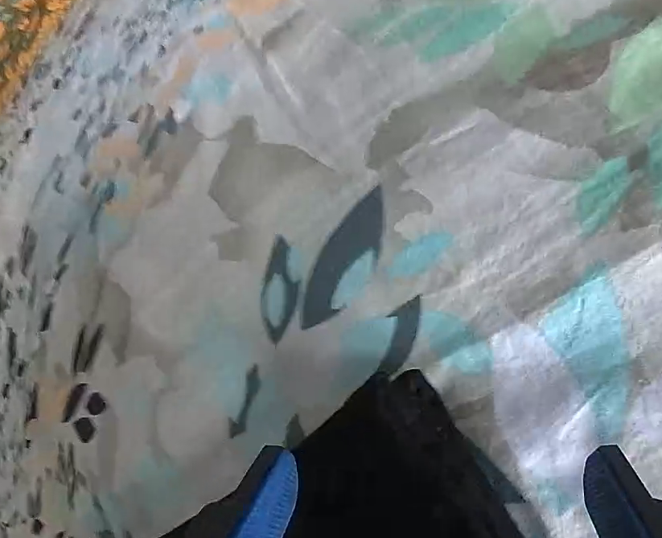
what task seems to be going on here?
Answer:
maybe handling something on the fabric, but it's unclear
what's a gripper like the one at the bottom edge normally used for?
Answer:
it's used for grabbing and holding things so they can be picked up or moved.
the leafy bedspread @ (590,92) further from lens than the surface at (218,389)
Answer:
No
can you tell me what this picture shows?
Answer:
a close-up of pale fabric printed with teal, grey and dark leaf shapes, with a black object and blue-and-black gripper fingers at the bottom.
